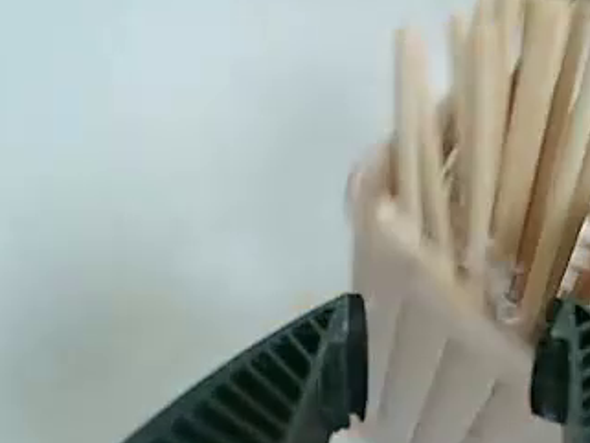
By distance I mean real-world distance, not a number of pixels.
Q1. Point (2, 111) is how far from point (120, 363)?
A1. 14 centimetres

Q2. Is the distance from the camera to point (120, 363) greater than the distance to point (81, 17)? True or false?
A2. false

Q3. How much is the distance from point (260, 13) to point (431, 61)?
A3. 9 centimetres

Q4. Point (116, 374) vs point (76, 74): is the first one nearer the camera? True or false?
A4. true

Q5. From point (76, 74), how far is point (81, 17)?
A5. 4 centimetres

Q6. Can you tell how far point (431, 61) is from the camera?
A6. 42 centimetres

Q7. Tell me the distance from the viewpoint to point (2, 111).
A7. 41 centimetres

